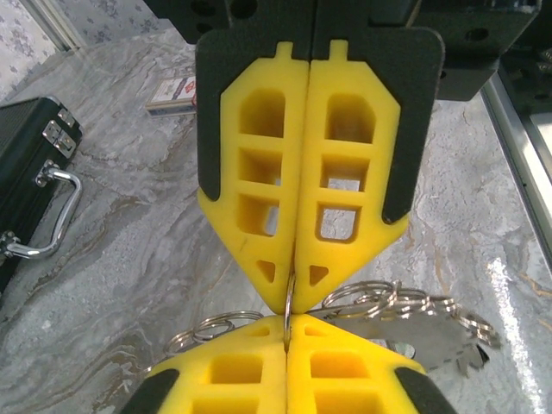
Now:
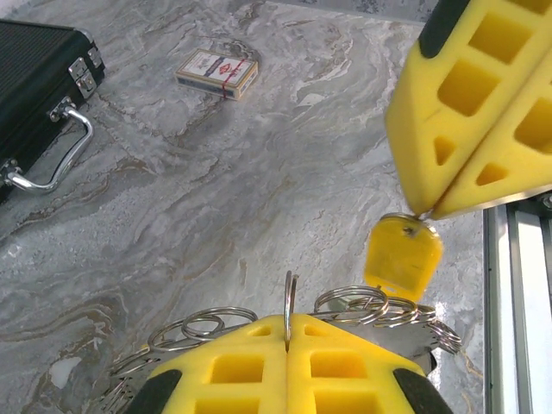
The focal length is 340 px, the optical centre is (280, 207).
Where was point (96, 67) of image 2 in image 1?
[70, 127]
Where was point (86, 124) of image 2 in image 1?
[73, 180]
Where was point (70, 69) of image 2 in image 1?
[44, 133]
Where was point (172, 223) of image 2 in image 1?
[175, 244]
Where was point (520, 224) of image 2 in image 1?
[540, 127]
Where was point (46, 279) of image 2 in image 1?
[65, 337]
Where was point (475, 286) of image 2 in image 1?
[513, 203]
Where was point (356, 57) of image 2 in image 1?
hidden
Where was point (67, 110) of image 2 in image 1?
[52, 172]
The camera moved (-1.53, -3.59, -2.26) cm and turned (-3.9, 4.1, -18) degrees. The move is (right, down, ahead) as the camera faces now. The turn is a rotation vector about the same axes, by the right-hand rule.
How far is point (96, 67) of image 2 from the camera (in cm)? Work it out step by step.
Match in image 1: (70, 127)
Lens distortion: small
Without the rotation = (70, 127) rotated by (3.9, -4.1, 18) degrees = (71, 28)
Parallax in y = 28 - 67 = -39 px
Pixels from centre = 28 - 207 = -179 px
Depth = (focal length * move down - pixels from centre * move ahead) / parallax = (340 * (-3.59) - (-179) * (-2.26)) / (-39) = (-1220.6 - 404.54) / (-39) = -1625.14 / (-39) = 41.7 cm
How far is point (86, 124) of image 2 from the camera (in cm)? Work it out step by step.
Match in image 1: (73, 180)
Lens distortion: small
Without the rotation = (73, 180) rotated by (3.9, -4.1, 18) degrees = (59, 84)
Parallax in y = 84 - 124 = -40 px
Pixels from centre = 84 - 207 = -123 px
Depth = (focal length * move down - pixels from centre * move ahead) / parallax = (340 * (-3.59) - (-123) * (-2.26)) / (-40) = (-1220.6 - 277.98) / (-40) = -1498.58 / (-40) = 37.5 cm
